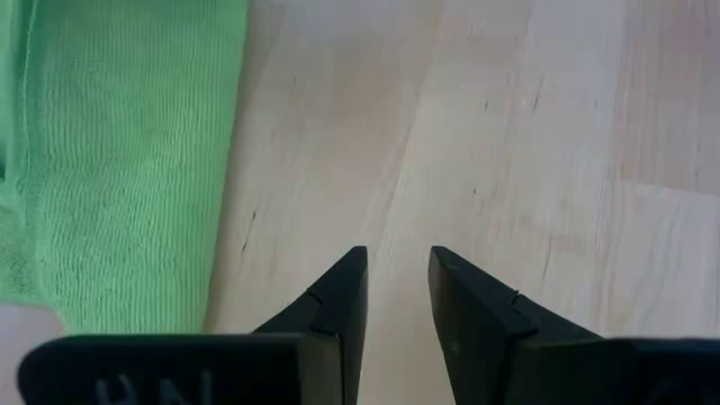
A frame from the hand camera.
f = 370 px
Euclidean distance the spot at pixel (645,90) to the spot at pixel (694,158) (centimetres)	4.0
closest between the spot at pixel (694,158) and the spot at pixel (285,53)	spot at pixel (694,158)
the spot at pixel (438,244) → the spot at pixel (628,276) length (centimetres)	8.3
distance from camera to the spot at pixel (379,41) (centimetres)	21.0
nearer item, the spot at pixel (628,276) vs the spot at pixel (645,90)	spot at pixel (628,276)
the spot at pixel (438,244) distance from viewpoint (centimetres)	17.2
